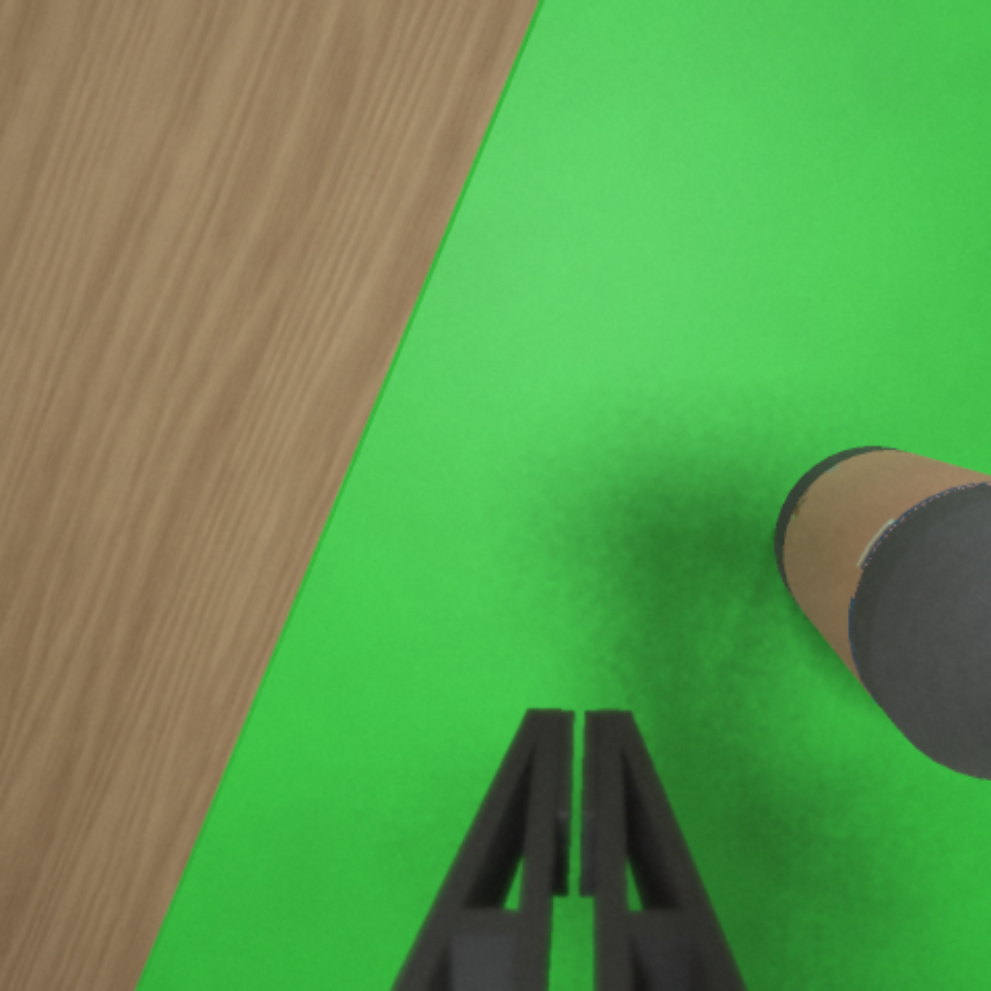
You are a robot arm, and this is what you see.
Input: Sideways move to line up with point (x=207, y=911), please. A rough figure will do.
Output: Left by 5 inches
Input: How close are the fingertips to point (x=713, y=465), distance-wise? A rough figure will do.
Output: Approximately 7 inches
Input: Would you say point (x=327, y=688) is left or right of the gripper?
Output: Left
